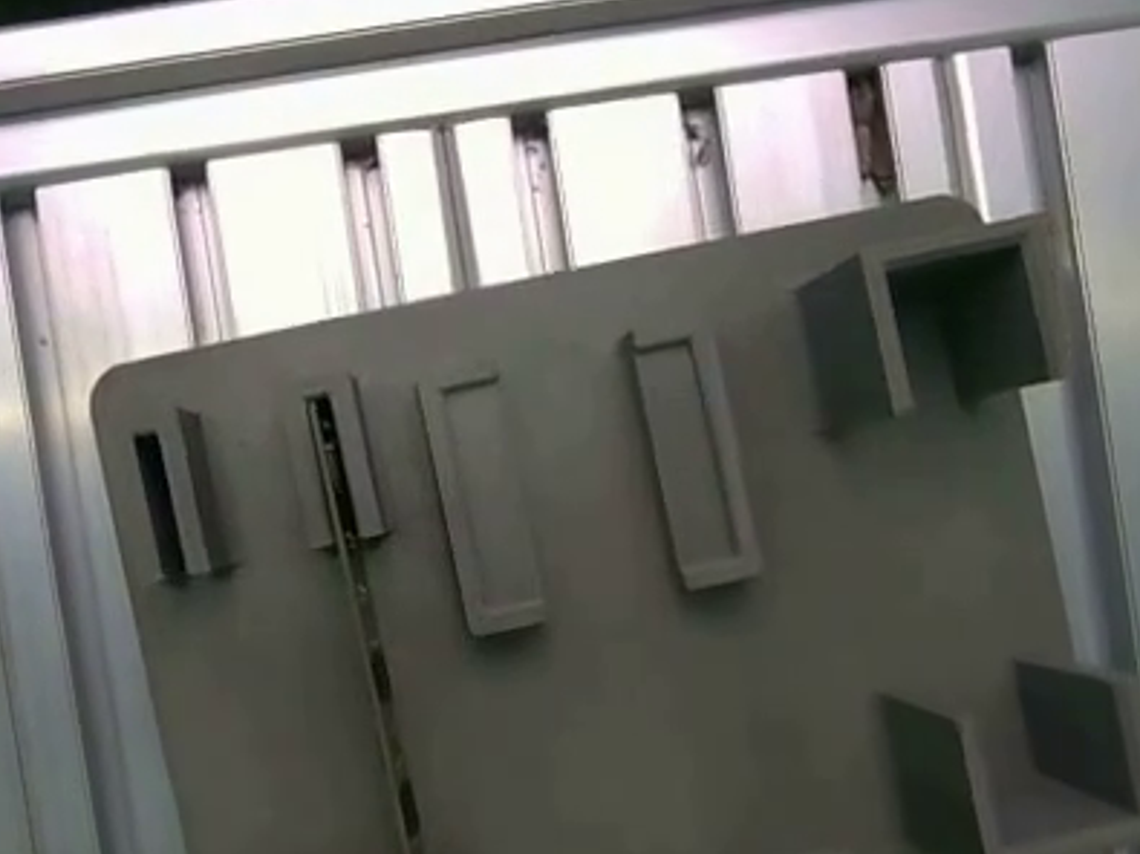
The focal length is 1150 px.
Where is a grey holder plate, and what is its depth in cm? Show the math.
Pixel: (656, 590)
Edges: (184, 812), (1066, 631)
Apparent span = sqrt((1066 - 184)^2 + (812 - 631)^2) = 900 px
Physical span: about 20.5 cm
Distance from the camera = focal length * physical span / apparent span = 1150 * 20.5 / 900 = 26.2 cm
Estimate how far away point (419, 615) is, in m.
0.255
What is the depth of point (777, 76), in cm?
26.7
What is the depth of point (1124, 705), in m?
0.224
